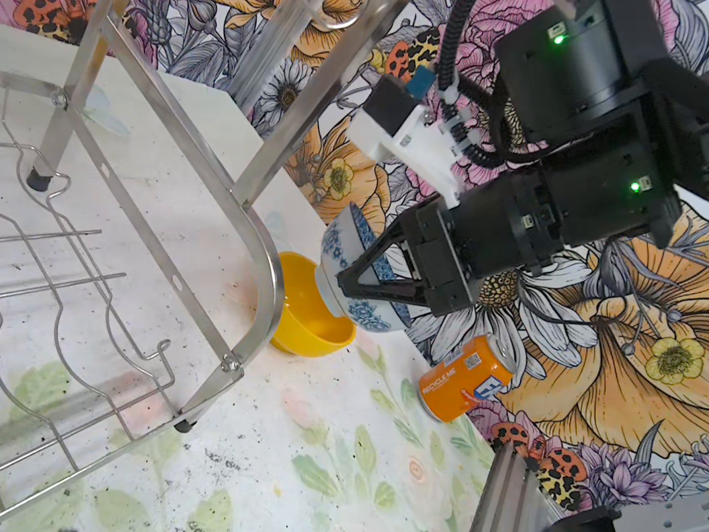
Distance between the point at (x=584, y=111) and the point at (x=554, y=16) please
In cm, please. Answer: 4.7 centimetres.
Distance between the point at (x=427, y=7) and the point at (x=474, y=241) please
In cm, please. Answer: 54.3 centimetres.
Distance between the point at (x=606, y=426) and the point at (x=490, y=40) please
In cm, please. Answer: 53.7 centimetres.
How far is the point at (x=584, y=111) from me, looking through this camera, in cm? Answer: 25.9 centimetres.
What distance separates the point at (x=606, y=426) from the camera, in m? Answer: 0.667 metres.
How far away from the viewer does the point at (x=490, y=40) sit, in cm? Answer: 68.3 centimetres.
